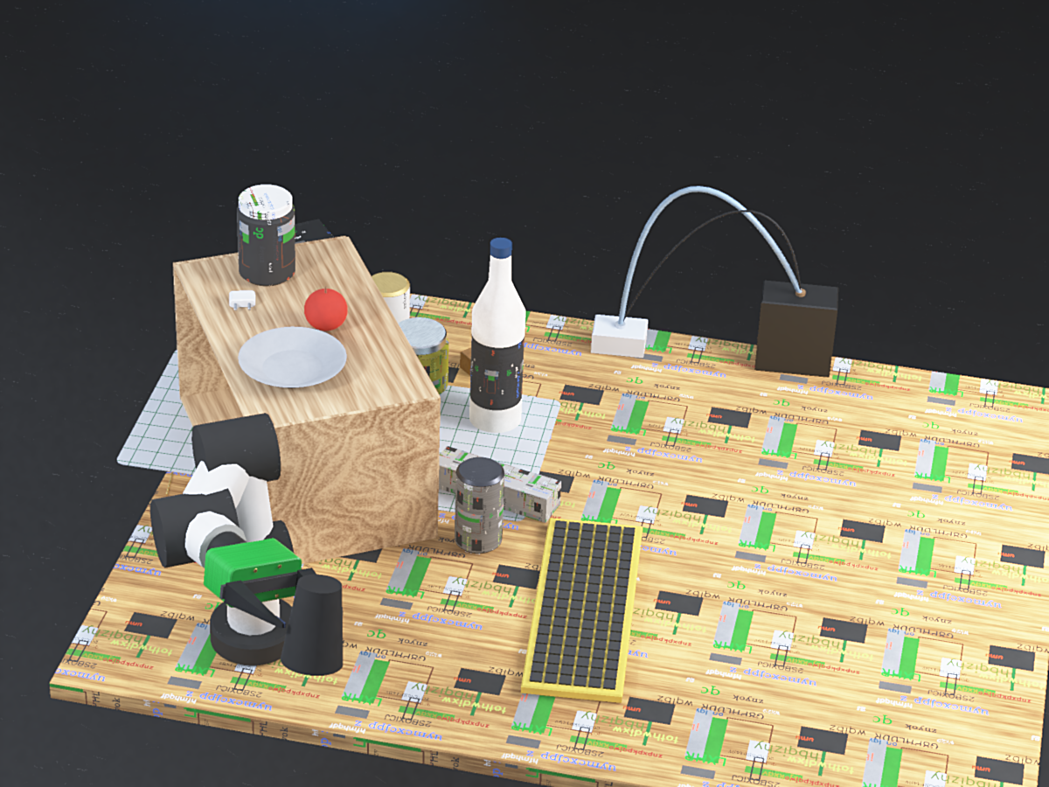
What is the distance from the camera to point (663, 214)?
5.77m

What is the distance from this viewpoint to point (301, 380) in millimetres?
3603

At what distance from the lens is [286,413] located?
354.8cm

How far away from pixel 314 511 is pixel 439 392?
431 millimetres

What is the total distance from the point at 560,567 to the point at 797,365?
2.017ft

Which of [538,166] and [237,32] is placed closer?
[538,166]

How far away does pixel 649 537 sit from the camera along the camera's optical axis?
374.0 cm

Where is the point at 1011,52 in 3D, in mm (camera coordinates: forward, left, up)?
(6443, -1164, 815)

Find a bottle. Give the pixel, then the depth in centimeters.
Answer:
[497, 348], 384.3 centimeters

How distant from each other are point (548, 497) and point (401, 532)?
8.32 inches

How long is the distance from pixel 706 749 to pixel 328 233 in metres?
1.04

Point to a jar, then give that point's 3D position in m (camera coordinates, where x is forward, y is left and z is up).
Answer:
[266, 235], at (3.743, 0.358, 0.219)

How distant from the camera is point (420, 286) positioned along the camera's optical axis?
550.7 cm

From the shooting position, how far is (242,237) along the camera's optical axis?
376.1cm

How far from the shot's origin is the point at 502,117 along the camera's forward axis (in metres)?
6.09

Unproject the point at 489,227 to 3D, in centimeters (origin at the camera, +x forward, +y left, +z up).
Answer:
(570.3, 7.5, 35.0)

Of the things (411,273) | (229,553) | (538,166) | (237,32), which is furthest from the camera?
(237,32)

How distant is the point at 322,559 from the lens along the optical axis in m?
3.67

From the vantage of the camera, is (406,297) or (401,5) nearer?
(406,297)
